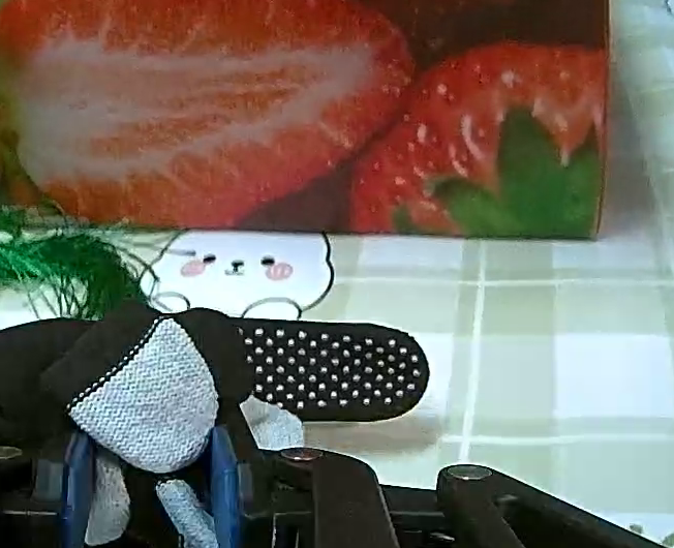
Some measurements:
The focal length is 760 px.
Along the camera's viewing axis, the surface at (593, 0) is 201 mm out.
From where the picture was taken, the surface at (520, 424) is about 203 mm away.
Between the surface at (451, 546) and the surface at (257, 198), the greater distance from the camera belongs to the surface at (257, 198).
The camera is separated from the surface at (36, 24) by 240 mm.
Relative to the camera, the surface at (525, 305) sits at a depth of 238 mm.
